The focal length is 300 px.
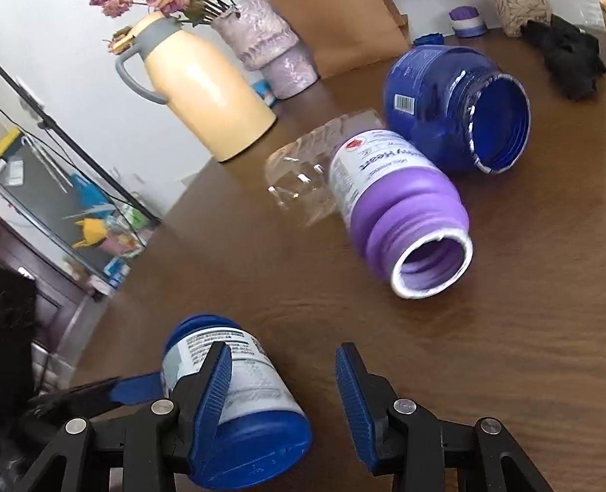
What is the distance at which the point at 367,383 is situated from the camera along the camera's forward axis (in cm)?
8.7

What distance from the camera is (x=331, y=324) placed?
0.18m

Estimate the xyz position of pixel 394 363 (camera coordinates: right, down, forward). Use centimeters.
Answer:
(4.7, 5.8, 13.9)

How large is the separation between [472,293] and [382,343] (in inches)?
2.16

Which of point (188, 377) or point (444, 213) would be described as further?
point (444, 213)

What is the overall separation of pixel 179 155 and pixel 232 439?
1.26 meters

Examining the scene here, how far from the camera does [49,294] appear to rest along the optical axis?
270.0 cm

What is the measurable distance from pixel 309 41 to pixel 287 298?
0.54 metres

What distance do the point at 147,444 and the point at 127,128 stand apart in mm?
1441

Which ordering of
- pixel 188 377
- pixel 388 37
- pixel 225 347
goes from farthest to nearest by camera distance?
pixel 388 37
pixel 225 347
pixel 188 377

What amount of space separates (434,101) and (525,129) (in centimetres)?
6.8

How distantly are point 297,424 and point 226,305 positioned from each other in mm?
160

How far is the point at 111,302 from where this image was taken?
43.8cm

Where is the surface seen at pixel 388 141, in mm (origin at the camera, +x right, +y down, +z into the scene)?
(48, -59, 158)

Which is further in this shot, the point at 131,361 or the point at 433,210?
the point at 131,361

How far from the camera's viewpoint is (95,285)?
2.87 m

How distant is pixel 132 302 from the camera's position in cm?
37.7

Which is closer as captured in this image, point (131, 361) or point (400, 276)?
point (400, 276)

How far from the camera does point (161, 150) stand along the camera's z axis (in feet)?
3.86

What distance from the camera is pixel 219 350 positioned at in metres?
0.10

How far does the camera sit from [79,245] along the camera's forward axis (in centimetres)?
209.0

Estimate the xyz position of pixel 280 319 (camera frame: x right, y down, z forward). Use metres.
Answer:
(-0.015, 0.050, 0.203)

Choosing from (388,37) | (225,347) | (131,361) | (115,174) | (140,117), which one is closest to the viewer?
(225,347)
